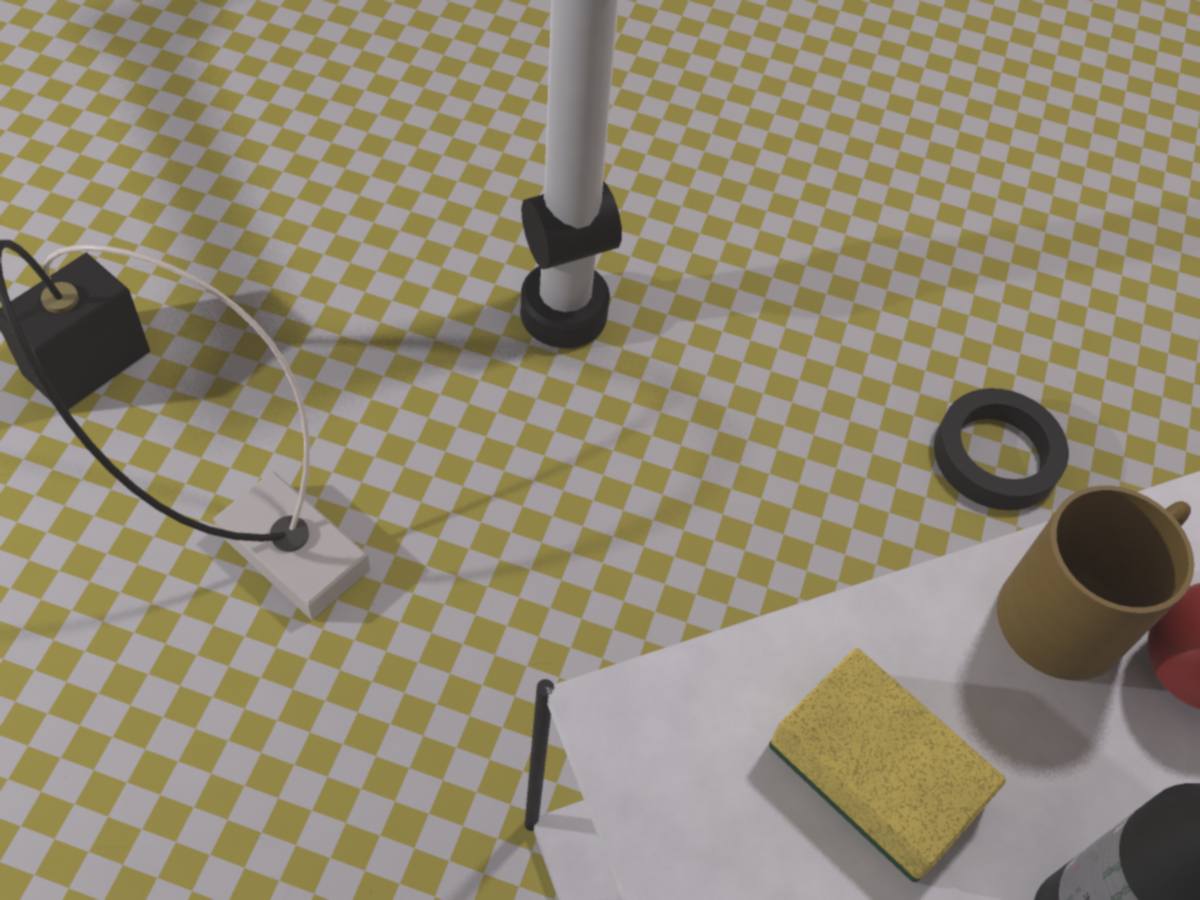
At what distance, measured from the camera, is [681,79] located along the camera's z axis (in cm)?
139.0

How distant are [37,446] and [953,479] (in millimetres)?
758

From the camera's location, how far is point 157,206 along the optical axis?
1.248m

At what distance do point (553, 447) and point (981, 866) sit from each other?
534 millimetres

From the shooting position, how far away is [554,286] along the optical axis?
1148mm

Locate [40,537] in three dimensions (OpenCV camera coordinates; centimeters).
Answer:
(-43.8, 6.8, 105.8)

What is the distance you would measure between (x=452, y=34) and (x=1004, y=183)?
58.2 centimetres

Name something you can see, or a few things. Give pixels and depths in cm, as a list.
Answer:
- sponge (886, 764): 71.1 cm

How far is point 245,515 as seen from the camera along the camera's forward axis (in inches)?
41.33

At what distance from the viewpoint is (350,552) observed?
1.039 m

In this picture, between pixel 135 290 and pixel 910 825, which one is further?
pixel 135 290

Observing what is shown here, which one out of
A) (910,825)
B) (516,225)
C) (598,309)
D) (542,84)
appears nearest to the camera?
(910,825)

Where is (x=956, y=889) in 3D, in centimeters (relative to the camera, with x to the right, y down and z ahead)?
(18.7, 23.1, 71.0)

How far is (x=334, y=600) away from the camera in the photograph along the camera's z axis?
1046 millimetres

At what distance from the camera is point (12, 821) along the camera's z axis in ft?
3.085

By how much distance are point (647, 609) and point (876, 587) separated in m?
0.293

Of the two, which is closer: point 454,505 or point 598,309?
point 454,505

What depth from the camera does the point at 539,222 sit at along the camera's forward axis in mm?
1080
